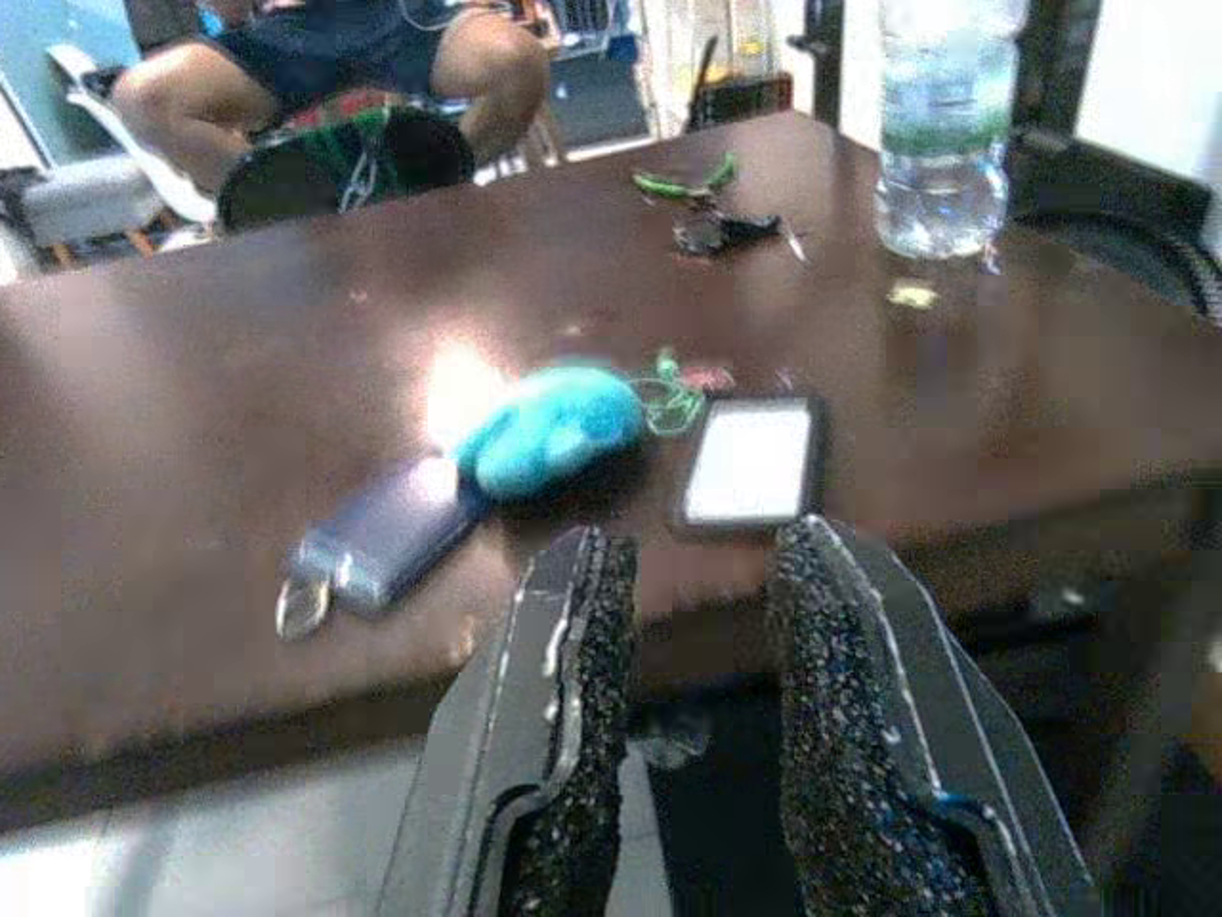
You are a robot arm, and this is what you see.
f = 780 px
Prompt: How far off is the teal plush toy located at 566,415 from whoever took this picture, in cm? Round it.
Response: Roughly 35cm from the viewpoint.

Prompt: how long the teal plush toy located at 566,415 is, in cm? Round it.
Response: Looks like 9cm.

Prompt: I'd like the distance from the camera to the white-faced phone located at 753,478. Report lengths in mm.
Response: The depth is 342mm.

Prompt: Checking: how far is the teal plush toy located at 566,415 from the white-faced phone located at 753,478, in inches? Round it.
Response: Just about 3in.

